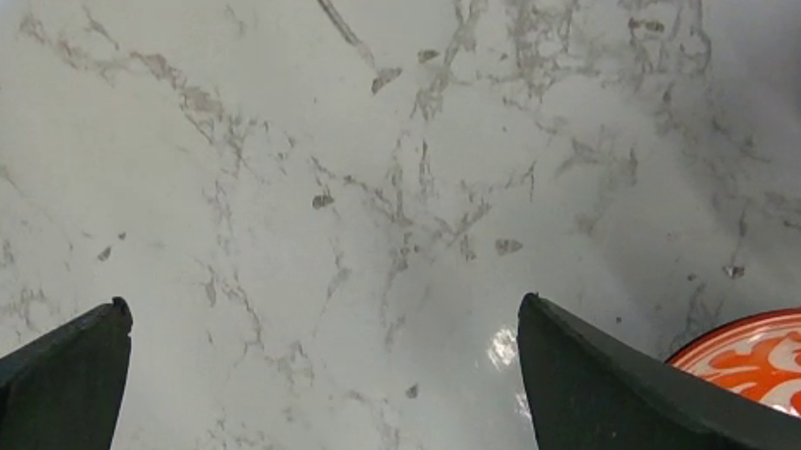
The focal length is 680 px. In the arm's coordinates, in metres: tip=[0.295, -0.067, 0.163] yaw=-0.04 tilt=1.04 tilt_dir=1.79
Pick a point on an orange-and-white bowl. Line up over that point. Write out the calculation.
Orange-and-white bowl: pixel (800, 361)
Spot straight below the gripper: (466, 308)
Offset right in the image: about 0.110 m
Offset up in the image: about -0.016 m
Image right, in the arm's axes = (cos(yaw), sin(yaw)) = (cos(-0.04), sin(-0.04)) = (0.999, -0.040)
Image up, in the arm's axes = (-sin(yaw), cos(yaw)) = (0.040, 0.999)
Move = offset right * image right + offset up * image up = 0.110 * (0.999, -0.040) + (-0.016) * (0.040, 0.999) = (0.109, -0.020) m
Goal = tip + move = (0.295, -0.067) + (0.109, -0.020) = (0.404, -0.087) m
Distance to move = sqrt(0.109^2 + (-0.020)^2) = 0.111 m
Lined up to begin with (within 0.02 m)? 0.111 >= 0.02, so no
